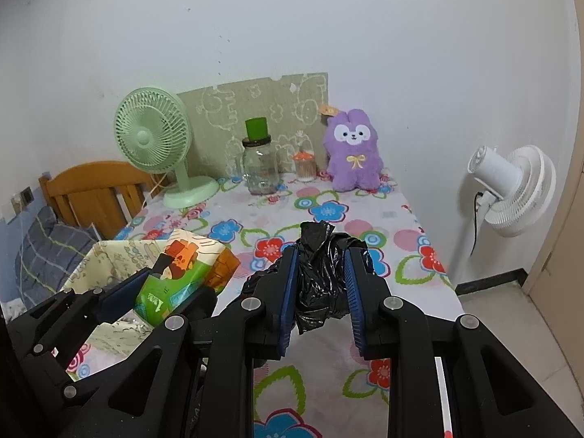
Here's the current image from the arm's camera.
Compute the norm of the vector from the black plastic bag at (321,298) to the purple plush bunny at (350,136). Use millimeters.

517

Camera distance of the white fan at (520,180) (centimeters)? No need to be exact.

52

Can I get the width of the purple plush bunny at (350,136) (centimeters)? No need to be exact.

12

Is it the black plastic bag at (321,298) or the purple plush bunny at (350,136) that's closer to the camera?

black plastic bag

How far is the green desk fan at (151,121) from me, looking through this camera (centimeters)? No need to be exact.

43

